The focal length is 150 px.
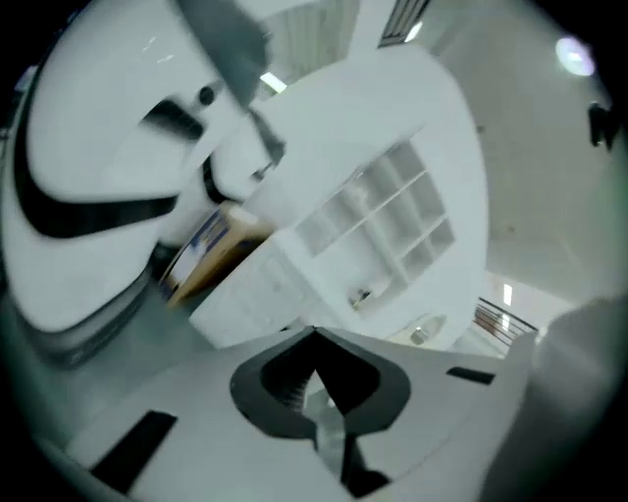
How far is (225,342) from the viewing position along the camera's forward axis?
727 mm

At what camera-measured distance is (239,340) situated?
734 mm
